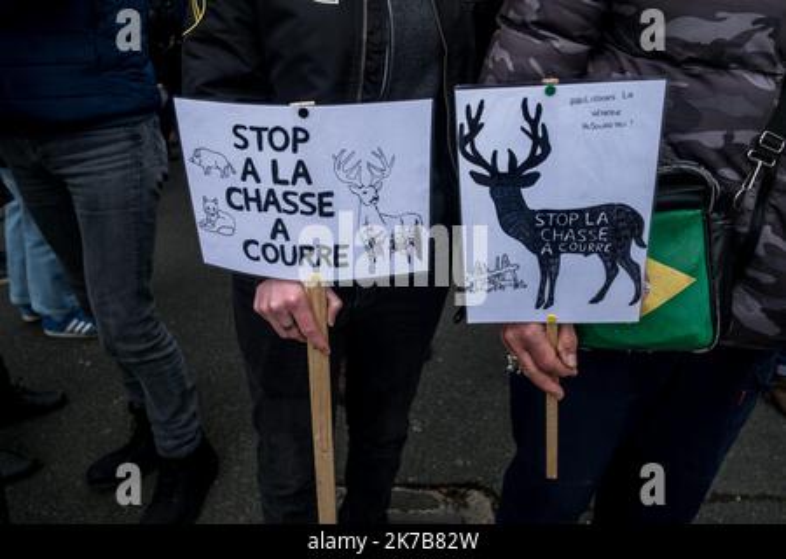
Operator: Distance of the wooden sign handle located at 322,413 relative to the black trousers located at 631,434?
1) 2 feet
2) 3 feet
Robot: 1)
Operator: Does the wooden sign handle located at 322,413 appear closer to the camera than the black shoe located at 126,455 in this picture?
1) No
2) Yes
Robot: 2)
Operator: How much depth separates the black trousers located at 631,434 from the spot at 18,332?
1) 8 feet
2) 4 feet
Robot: 2)
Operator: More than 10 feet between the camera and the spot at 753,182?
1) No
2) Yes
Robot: 1)
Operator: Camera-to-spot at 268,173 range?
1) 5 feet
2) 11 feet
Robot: 1)
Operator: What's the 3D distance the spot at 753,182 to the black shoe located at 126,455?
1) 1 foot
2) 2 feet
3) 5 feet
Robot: 3)
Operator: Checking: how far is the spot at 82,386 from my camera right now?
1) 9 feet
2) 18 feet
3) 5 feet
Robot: 1)
